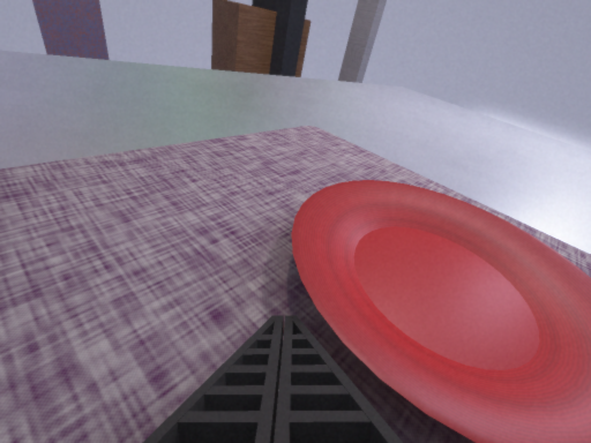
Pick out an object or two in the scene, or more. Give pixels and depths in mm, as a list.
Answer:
- plate [453,308]: 142 mm

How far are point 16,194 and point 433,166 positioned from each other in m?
0.364

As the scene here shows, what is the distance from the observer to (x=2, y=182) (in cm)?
16.0

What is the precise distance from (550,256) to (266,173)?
19.9 cm

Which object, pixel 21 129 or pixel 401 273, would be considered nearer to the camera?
pixel 401 273

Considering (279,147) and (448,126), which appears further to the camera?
(448,126)

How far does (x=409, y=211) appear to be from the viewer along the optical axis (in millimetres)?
204

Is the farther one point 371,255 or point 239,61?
point 239,61

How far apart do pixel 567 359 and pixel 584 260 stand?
0.460 feet

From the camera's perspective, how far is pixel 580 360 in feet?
0.403

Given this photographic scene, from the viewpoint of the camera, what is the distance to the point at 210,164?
22.5 centimetres

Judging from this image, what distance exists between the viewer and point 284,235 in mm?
170

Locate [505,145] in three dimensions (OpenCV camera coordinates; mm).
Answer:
(367, -132, 496)

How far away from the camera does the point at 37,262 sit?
12.2 centimetres

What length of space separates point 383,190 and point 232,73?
1.568 feet

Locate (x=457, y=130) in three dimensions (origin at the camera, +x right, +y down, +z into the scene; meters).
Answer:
(0.299, -0.167, 0.522)

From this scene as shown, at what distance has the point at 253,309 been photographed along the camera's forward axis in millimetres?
124

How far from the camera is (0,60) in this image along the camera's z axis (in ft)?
1.126
